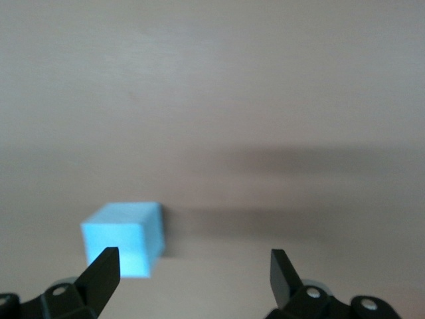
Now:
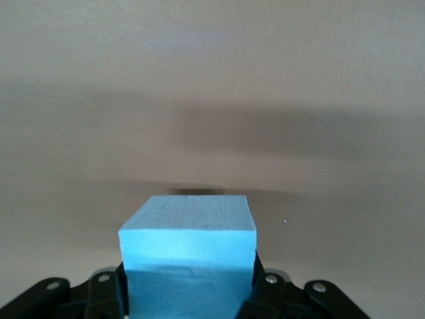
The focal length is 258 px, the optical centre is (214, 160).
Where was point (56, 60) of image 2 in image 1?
[348, 106]
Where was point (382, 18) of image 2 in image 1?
out of view
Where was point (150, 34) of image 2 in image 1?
[412, 85]
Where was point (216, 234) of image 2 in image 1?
out of view
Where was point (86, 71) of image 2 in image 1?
[367, 111]
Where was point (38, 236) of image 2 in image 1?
[311, 228]
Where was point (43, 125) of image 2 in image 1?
[331, 148]
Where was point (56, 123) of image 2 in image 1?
[341, 146]
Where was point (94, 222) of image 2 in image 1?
[355, 214]
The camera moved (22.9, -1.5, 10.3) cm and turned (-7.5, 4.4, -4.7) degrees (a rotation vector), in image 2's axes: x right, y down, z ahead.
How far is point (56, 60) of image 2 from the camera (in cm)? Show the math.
In image 1: (348, 106)
Lens distortion: small
Without the rotation = (348, 106) rotated by (7.5, -4.4, 4.7) degrees = (333, 83)
Disparity in x = 333 - 56 = 277 px
Pixels from centre = 333 - 214 = 119 px
Depth = (focal length * move right - pixels from centre * move ahead) / disparity = (258 * 22.9 - 119 * 10.3) / 277 = (5908.2 - 1225.7) / 277 = 4682.5 / 277 = 16.9 cm
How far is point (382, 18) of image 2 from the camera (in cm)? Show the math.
In image 1: out of view, so can't triangulate
Depth by eye ≈ 15.6 cm
